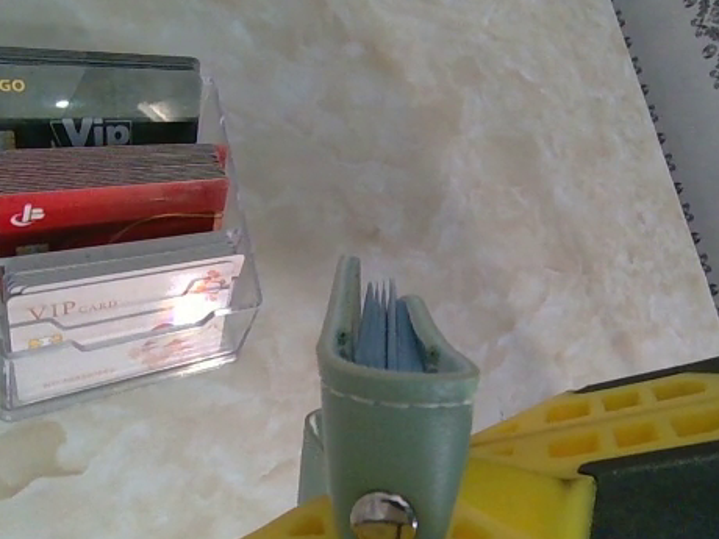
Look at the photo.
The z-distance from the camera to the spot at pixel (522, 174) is four hundred seventy-six millimetres.
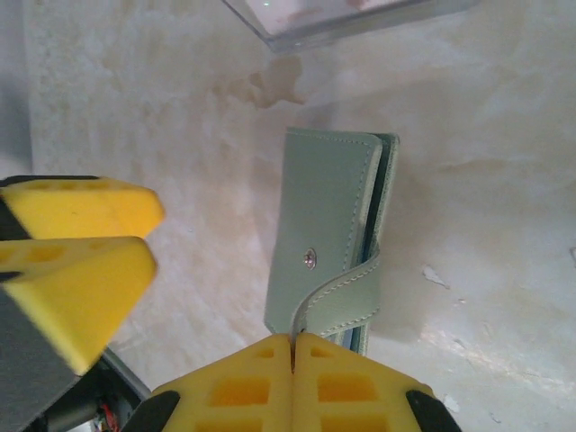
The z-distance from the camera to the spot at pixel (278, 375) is sixty-nine millimetres.
